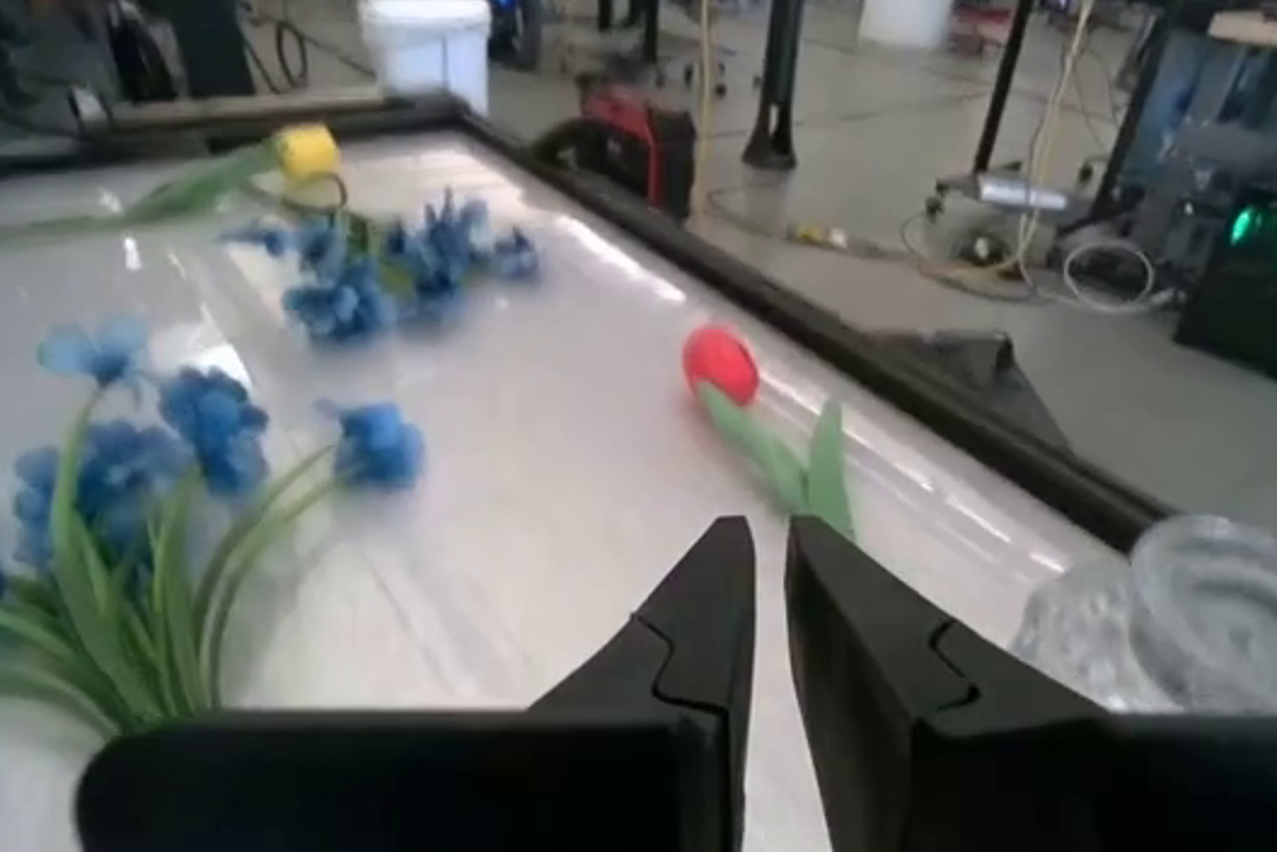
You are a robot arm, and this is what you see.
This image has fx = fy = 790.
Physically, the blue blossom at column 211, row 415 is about 4.9 centimeters in length.
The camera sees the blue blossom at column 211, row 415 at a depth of 26.7 centimeters.
